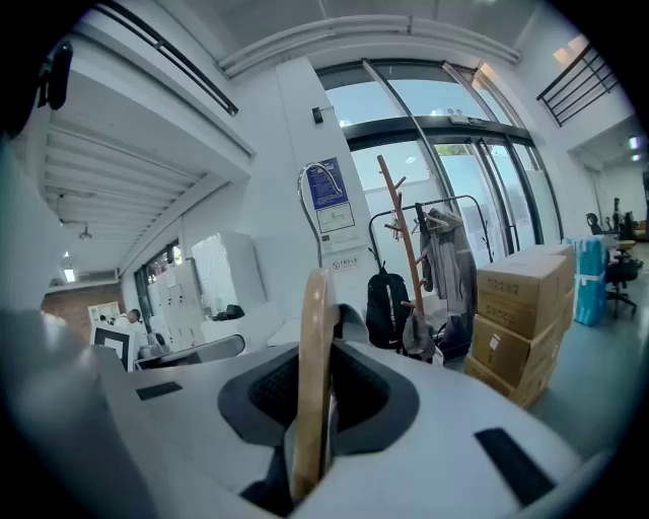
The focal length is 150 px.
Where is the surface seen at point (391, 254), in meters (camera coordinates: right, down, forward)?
(0.673, -0.087, 1.458)

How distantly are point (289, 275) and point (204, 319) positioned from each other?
2.817 ft

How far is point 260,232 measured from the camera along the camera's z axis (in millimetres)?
1431

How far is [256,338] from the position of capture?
3.327ft

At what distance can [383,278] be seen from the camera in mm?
1141

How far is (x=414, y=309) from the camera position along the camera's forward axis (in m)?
0.680

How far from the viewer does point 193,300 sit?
3.630 feet

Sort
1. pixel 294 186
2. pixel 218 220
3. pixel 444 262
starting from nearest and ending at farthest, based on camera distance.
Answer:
1. pixel 444 262
2. pixel 294 186
3. pixel 218 220

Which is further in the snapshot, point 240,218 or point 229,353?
point 240,218

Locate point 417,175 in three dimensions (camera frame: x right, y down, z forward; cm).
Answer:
(106.0, -100.6, 145.7)

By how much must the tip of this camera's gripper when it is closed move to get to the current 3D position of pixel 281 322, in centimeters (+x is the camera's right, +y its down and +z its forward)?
(-40.0, 50.5, 125.6)

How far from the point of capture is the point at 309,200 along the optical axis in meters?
1.309

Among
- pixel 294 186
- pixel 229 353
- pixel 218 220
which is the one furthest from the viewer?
pixel 218 220

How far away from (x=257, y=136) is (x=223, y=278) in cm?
164.3

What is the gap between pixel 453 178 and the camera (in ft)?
4.472

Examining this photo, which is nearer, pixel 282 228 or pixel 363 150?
pixel 282 228

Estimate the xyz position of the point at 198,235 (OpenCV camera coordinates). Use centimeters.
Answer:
(-159.6, -35.4, 160.0)

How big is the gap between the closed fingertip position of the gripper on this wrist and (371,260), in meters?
1.216

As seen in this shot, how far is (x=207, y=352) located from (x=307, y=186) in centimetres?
142.5

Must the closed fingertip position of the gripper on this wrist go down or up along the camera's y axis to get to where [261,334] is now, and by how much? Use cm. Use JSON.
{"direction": "down", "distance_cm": 49.1}

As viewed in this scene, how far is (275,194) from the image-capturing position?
1.388m

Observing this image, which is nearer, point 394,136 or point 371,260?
point 371,260

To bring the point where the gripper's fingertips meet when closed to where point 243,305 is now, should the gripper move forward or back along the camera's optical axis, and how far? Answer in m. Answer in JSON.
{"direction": "forward", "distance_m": 0.999}

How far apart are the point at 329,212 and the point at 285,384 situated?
1311 millimetres

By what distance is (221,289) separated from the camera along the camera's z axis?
3.544 ft

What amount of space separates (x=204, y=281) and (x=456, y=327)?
2445 mm

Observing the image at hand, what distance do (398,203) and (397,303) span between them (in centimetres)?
71.2
